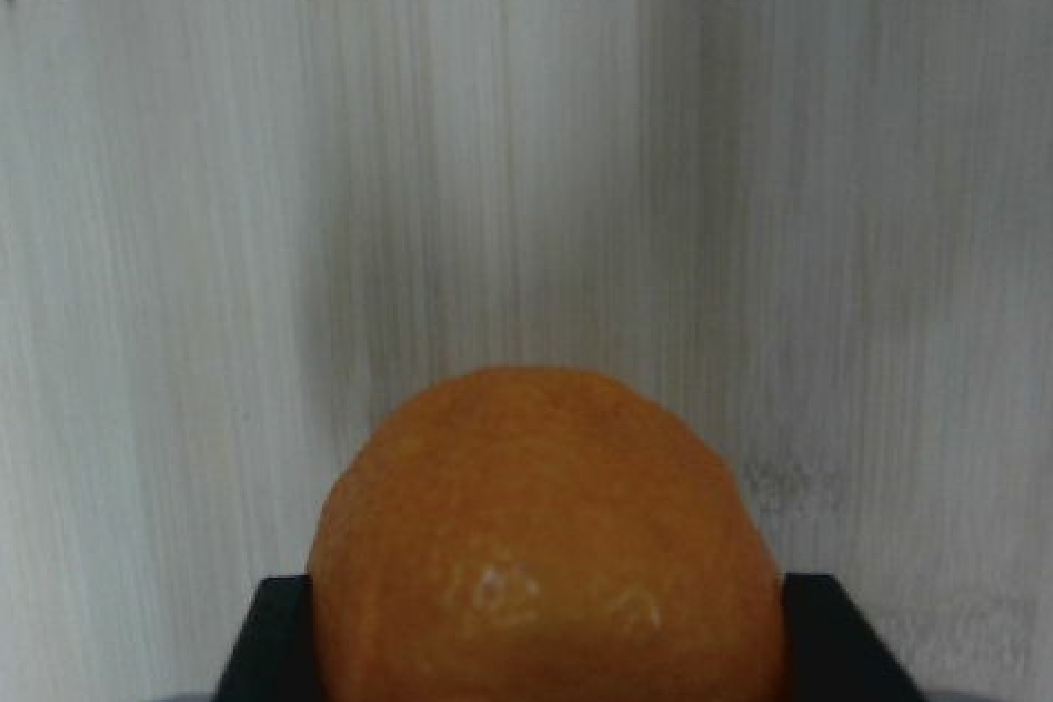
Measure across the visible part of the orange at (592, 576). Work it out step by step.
Actual size: about 6.7 cm
Edges: (312, 576), (778, 576)
Apparent size = 778 - 312 = 466 px
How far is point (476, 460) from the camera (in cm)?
15.0
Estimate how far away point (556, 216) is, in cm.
17.7
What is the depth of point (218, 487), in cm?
19.3
